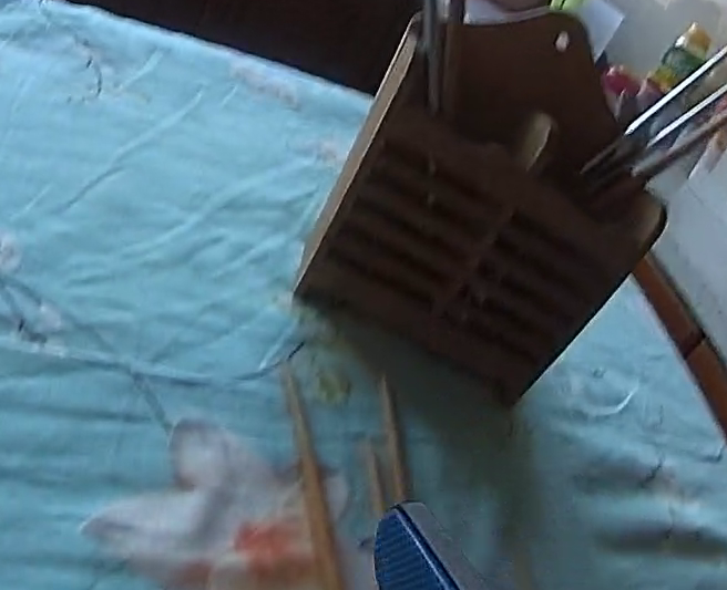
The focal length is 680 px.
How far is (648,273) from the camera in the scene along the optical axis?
67.9 cm

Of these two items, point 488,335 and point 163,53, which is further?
point 163,53

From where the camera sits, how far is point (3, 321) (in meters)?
0.234

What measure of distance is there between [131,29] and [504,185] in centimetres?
35.1

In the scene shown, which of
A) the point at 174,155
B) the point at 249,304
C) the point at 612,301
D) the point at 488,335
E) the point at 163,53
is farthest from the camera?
the point at 612,301

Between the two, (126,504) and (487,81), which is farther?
(487,81)

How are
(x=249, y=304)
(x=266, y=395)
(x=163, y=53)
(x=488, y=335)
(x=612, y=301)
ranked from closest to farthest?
1. (x=266, y=395)
2. (x=249, y=304)
3. (x=488, y=335)
4. (x=163, y=53)
5. (x=612, y=301)

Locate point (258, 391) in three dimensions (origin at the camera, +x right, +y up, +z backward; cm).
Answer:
(-4.3, -4.0, -28.0)

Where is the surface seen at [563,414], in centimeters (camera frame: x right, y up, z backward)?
(12.4, -6.8, -39.6)

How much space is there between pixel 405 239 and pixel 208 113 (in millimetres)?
200

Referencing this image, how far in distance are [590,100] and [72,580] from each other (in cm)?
32.4

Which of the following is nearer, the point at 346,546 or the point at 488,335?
the point at 346,546

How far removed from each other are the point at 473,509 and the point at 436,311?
0.100 m

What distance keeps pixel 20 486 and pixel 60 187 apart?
0.565ft

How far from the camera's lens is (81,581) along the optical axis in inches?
7.09

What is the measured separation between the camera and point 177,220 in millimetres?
341

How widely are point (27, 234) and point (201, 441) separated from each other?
12.5 cm

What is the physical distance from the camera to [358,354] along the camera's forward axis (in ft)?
1.095

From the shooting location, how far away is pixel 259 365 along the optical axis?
292 millimetres

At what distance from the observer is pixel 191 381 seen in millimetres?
264

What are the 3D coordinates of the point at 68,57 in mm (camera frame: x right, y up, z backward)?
(-194, 169, -422)

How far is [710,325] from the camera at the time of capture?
595 millimetres

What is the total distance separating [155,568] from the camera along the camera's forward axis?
7.78 inches
